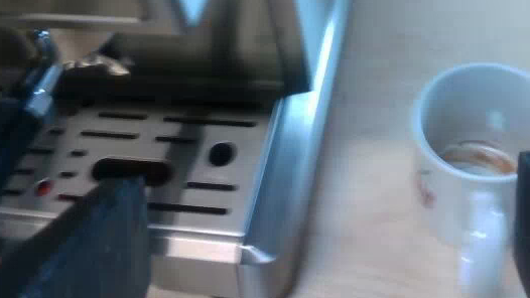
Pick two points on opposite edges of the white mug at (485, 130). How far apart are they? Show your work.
Physical size: about 11.8 cm
Opposite edges: (438, 237), (513, 68)
Size in pixels = sqrt((513 - 438)^2 + (237 - 68)^2) = 185 px
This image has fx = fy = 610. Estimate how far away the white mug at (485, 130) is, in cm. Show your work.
Depth = focal length * physical size / size in pixels = 610 * 11.8 / 185 = 38.9 cm
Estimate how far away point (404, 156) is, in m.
0.447
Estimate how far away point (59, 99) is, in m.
0.447
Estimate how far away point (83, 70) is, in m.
0.459
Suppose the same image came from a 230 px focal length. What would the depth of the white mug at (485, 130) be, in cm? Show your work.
Depth = focal length * physical size / size in pixels = 230 * 11.8 / 185 = 14.7 cm
